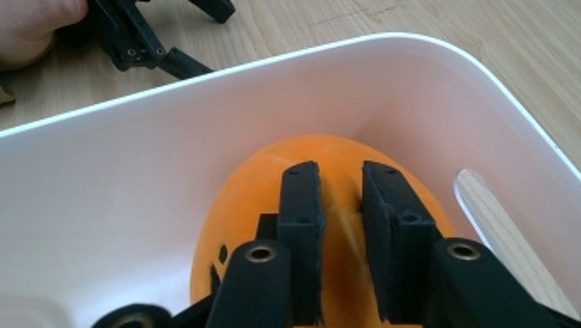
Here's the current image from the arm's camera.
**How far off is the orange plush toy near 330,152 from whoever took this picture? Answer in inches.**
Relative to the camera, the orange plush toy near 330,152 sits at a depth of 5.4 in.

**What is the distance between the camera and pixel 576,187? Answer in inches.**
In camera coordinates, pixel 576,187 has a depth of 4.2 in.

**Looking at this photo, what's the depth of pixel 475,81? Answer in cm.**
Pixel 475,81 is at a depth of 13.1 cm.

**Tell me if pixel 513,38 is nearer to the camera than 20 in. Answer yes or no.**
Yes.

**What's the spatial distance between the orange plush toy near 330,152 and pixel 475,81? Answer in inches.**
The vector from the orange plush toy near 330,152 to pixel 475,81 has a length of 2.3 in.

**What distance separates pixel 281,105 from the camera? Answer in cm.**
In camera coordinates, pixel 281,105 has a depth of 14.8 cm.

